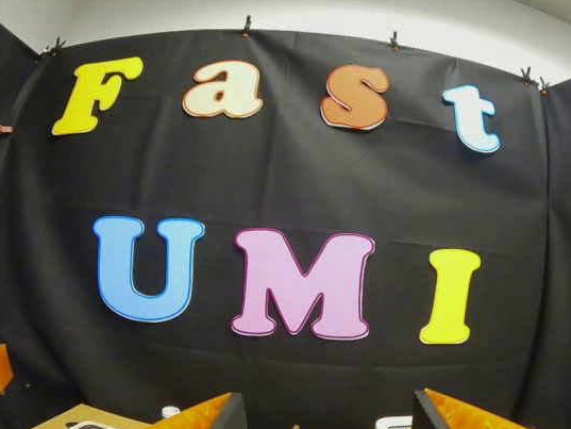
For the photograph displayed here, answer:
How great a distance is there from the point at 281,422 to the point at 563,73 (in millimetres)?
2334

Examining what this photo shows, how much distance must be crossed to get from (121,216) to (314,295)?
62.8cm

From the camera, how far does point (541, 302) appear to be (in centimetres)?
92.9

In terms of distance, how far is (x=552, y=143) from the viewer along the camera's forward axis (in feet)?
3.651

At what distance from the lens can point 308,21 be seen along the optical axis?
4.353ft

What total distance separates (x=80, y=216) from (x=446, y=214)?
3.815 feet

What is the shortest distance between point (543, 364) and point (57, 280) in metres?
1.623

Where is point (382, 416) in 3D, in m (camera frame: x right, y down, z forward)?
(0.278, 0.692, 0.838)

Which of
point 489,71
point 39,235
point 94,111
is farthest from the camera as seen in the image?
point 489,71

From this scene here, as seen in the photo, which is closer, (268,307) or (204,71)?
(268,307)

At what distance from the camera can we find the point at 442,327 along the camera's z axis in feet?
2.994

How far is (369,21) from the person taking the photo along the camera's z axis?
4.449 ft

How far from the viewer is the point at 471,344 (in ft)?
2.934

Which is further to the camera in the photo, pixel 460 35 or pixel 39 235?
pixel 460 35

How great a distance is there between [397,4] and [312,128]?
1090 mm

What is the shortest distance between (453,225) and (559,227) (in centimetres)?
46.3

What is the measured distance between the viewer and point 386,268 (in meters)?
0.967

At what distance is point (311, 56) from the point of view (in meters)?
1.198

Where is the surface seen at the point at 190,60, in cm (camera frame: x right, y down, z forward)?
(-37.1, -66.3, 114.8)

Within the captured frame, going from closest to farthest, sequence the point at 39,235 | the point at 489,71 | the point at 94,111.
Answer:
the point at 39,235
the point at 94,111
the point at 489,71

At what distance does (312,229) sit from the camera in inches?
39.46

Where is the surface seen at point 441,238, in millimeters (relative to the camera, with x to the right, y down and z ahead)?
(490, 82, 994)

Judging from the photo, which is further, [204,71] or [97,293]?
[204,71]
